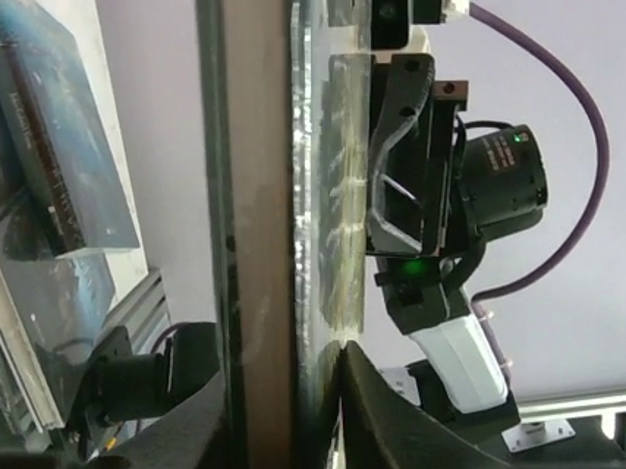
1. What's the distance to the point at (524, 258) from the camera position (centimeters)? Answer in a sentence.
The point at (524, 258) lies at roughly 85.5 cm from the camera.
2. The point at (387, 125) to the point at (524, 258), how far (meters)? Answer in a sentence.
Measured point to point, the point at (387, 125) and the point at (524, 258) are 0.660 m apart.
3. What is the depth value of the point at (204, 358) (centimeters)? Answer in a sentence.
The point at (204, 358) sits 50.5 cm from the camera.
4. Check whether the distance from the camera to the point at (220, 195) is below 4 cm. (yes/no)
no
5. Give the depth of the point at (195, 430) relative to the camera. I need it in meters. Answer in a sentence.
From the viewpoint of this photo, the point at (195, 430) is 0.088 m away.
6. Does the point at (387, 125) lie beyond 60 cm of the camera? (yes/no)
no
